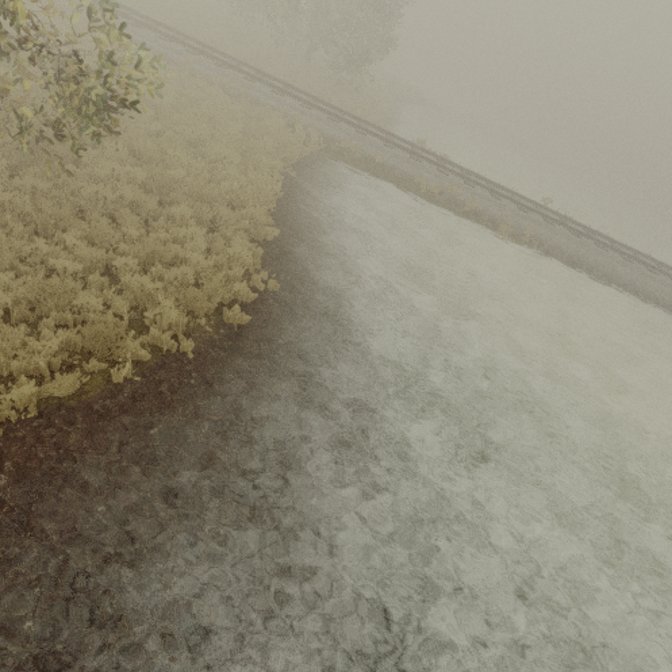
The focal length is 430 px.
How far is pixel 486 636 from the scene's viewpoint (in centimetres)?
601

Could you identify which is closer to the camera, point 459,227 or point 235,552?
point 235,552

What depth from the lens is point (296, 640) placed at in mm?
4902

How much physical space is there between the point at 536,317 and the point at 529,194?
18830 mm

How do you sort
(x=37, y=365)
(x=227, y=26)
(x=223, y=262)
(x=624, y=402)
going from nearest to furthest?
(x=37, y=365) → (x=223, y=262) → (x=624, y=402) → (x=227, y=26)

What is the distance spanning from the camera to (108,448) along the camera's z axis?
17.9 feet

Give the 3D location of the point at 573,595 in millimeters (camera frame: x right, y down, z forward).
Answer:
(3790, 4179, 7220)

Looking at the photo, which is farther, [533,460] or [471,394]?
[471,394]

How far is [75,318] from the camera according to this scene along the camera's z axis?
6.59m

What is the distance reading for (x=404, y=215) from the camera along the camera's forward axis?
17.1 meters

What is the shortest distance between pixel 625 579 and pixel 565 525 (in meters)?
1.20

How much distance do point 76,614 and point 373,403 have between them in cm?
562

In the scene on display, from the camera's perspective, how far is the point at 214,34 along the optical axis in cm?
2603

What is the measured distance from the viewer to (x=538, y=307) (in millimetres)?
16177

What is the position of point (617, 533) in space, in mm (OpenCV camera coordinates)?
(5413, 3841, 8818)

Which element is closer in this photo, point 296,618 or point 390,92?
point 296,618

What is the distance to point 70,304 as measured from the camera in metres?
6.51

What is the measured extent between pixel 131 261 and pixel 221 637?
610 cm

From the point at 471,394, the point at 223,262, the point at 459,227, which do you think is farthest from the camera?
the point at 459,227

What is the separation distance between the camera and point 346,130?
1989 cm

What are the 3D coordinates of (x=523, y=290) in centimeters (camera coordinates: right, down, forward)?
(693, -170, 1685)

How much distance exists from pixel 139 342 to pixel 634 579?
9620 mm
